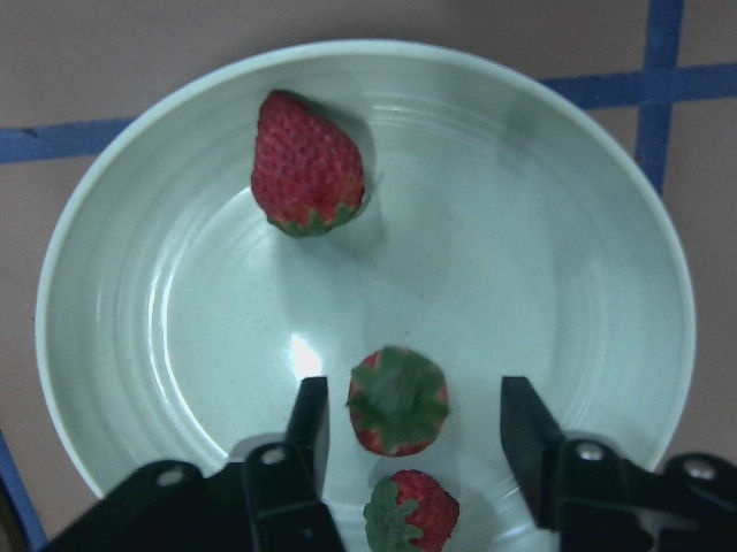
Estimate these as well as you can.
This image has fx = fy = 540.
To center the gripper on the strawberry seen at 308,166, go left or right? I'm going with left.
